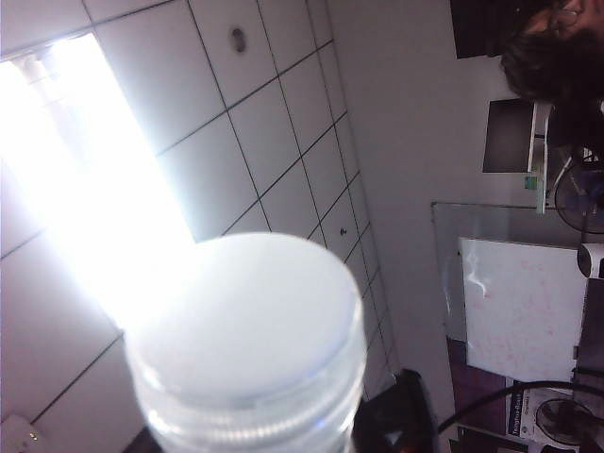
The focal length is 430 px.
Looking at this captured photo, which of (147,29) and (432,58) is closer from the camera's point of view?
(147,29)

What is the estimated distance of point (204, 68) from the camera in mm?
2181

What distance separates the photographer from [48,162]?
1582 millimetres

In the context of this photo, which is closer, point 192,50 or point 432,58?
point 192,50

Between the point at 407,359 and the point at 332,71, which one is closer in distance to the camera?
the point at 332,71

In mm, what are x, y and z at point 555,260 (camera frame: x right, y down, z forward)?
(1809, 261, 3150)

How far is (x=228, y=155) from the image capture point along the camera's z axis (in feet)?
7.84

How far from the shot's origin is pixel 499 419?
12.806 ft

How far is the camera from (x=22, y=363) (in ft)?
5.14

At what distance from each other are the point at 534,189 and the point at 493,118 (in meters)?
0.59

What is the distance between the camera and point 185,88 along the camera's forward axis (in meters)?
2.09

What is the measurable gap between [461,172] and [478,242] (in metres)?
0.58

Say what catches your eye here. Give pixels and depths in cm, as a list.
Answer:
- plastic bottle [251, 329]: 6.5 cm

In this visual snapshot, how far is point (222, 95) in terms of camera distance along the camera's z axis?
2303 mm

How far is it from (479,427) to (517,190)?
240.6 centimetres

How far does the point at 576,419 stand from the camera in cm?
316.7

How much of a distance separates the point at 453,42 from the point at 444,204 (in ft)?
3.96

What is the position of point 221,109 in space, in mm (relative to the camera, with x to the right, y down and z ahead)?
(-461, -622, 2300)
